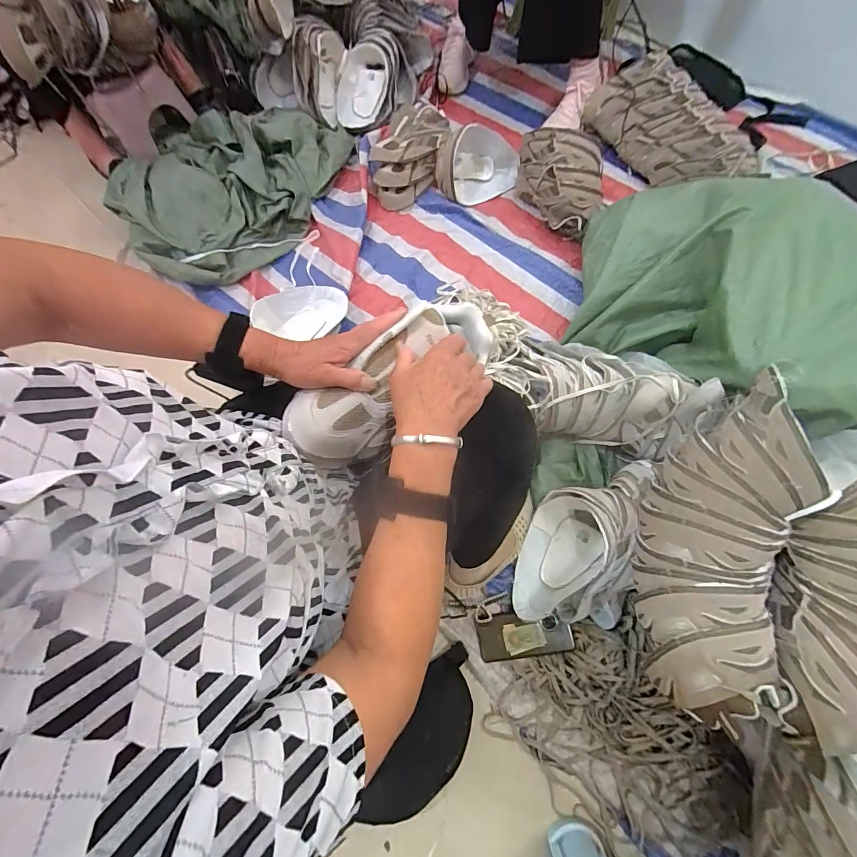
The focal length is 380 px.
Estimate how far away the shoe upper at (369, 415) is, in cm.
44.6
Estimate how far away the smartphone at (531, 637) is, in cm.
69.5
